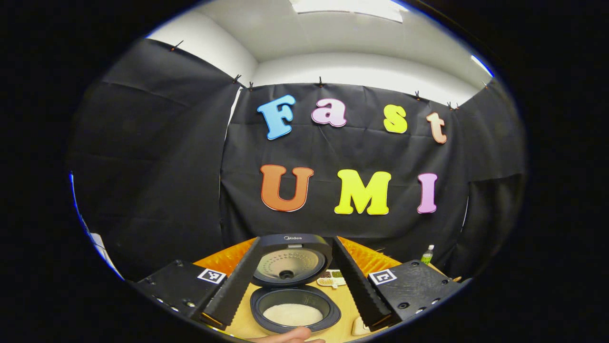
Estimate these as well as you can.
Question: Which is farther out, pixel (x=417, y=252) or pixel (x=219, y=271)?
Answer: Checking pixel (x=417, y=252) against pixel (x=219, y=271), the farther from the camera turns out to be pixel (x=417, y=252).

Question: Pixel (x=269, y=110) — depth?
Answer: Pixel (x=269, y=110) is at a depth of 0.996 m.

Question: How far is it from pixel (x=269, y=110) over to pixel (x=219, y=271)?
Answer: The direct distance between pixel (x=269, y=110) and pixel (x=219, y=271) works out to 1.119 m.

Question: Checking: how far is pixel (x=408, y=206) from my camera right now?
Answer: Seen from the camera, pixel (x=408, y=206) lies at a depth of 0.793 m.

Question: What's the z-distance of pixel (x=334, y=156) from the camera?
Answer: In camera coordinates, pixel (x=334, y=156) has a depth of 0.922 m.

